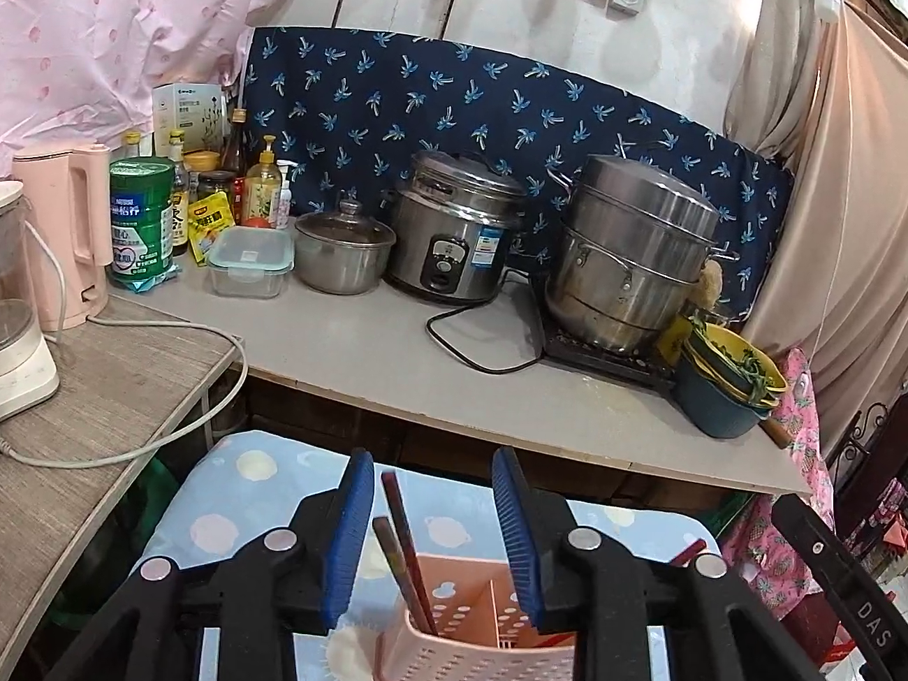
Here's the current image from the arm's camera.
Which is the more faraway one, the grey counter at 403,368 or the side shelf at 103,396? The grey counter is further.
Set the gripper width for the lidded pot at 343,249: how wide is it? 174mm wide.
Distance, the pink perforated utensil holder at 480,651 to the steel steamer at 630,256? The distance is about 616mm.
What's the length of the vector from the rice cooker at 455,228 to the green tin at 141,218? Around 534mm, point to point.
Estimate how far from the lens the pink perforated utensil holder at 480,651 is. The camera is 202mm from the pink perforated utensil holder at 480,651.
